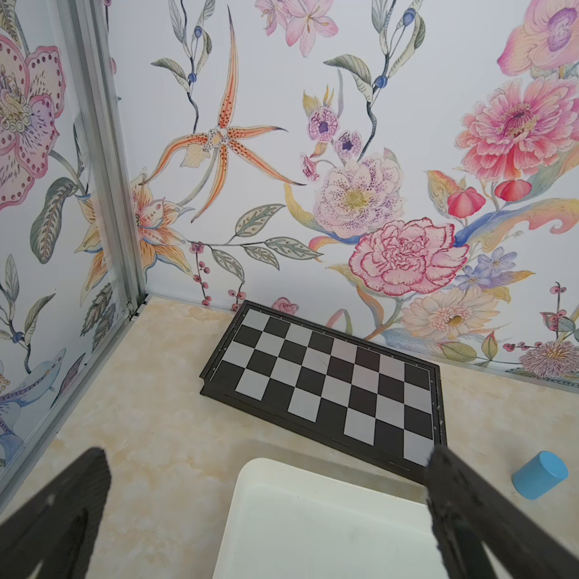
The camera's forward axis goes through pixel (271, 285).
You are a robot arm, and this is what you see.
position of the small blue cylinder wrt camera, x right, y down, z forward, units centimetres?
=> (31.0, 20.6, 37.2)
